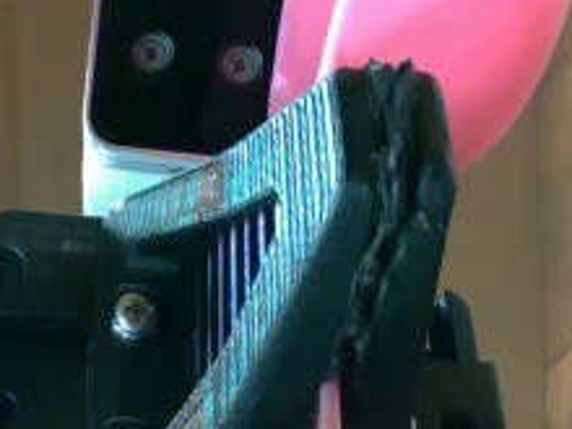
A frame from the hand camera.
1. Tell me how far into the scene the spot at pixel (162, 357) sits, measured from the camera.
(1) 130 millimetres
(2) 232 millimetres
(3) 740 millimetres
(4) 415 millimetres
(1) 130 millimetres
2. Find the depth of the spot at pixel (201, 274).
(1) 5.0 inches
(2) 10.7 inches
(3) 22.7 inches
(1) 5.0 inches
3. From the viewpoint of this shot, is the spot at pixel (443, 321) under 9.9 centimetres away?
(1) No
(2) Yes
(1) No
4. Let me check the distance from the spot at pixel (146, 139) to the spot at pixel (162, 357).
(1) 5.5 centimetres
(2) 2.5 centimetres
(1) 5.5 centimetres
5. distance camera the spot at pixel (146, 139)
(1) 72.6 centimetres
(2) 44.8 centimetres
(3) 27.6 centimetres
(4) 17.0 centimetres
(4) 17.0 centimetres
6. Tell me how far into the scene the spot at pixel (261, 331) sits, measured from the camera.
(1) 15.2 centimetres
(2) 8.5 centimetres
(2) 8.5 centimetres
